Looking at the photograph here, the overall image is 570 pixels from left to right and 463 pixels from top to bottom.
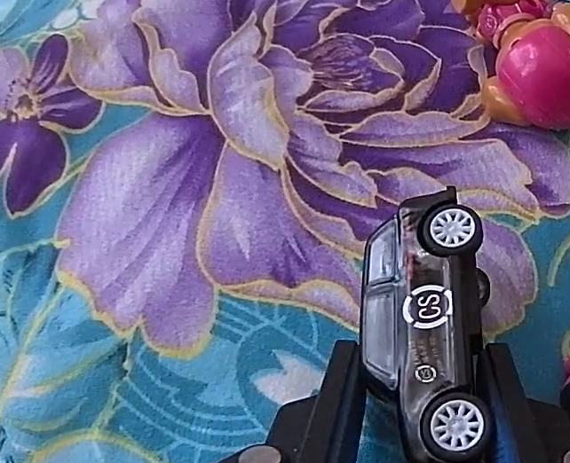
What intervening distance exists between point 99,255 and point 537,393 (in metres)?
0.130

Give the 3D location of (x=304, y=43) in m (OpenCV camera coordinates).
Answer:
(0.006, -0.071, 0.199)

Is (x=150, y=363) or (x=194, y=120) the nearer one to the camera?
(x=150, y=363)

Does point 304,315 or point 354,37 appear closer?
point 304,315

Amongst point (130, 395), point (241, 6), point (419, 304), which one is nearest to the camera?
point (419, 304)

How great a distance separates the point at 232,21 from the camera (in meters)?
0.207

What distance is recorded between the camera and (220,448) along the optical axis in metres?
0.127

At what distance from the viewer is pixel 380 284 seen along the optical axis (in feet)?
0.391

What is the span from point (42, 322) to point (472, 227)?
0.398ft

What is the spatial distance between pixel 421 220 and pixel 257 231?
56 millimetres

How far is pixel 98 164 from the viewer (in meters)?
0.176

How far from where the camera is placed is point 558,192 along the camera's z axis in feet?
0.517

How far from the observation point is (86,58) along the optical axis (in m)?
0.199

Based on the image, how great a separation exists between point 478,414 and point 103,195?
130 millimetres

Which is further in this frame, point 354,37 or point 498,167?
point 354,37

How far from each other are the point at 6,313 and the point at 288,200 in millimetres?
95

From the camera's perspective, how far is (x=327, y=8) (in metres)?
0.210

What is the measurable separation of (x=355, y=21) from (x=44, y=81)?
125 mm

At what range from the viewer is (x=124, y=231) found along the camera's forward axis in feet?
0.533

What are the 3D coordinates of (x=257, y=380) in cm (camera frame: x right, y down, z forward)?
(-0.8, 3.7, 13.5)

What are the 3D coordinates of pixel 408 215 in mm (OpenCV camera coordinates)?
(28, -4, 120)

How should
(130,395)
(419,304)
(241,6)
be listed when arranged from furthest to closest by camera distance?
(241,6) → (130,395) → (419,304)

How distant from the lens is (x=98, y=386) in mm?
138
